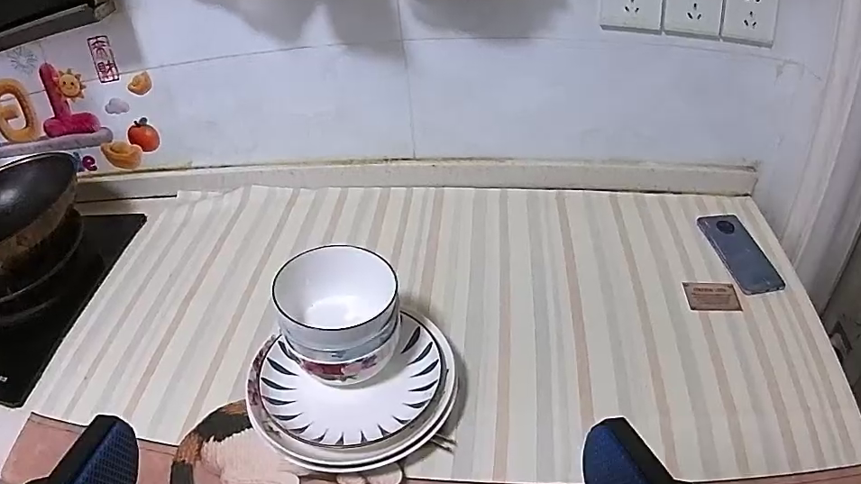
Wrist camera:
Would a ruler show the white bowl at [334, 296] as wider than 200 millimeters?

No

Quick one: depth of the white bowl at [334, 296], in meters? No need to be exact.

Approx. 0.56 meters

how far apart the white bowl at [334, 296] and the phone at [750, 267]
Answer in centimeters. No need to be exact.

Approx. 54 centimeters

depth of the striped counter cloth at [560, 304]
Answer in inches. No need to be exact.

Approx. 25 inches

